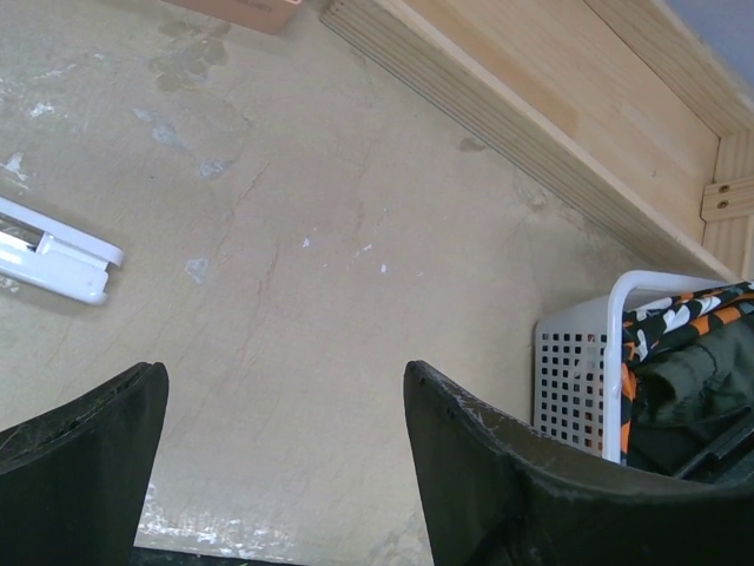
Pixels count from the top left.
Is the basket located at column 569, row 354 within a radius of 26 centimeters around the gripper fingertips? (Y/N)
N

